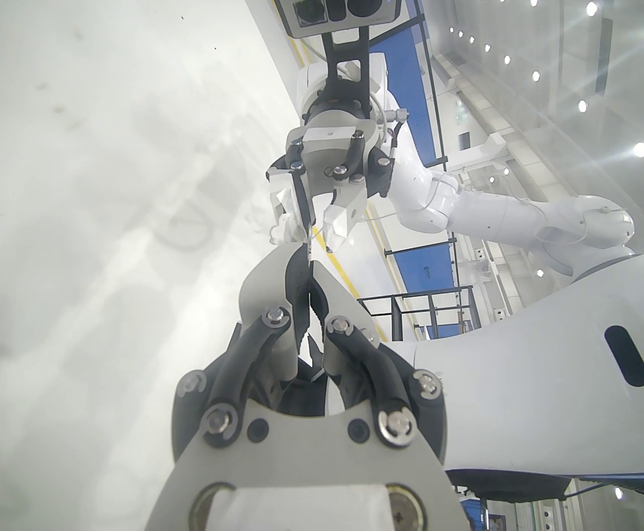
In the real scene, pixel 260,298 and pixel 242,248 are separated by 23.3 cm, point to point.
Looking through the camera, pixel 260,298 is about 10.1 cm away.
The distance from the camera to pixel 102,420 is 15.5 cm.
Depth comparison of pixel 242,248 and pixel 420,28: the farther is pixel 420,28.
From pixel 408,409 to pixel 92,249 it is 21.9 cm.
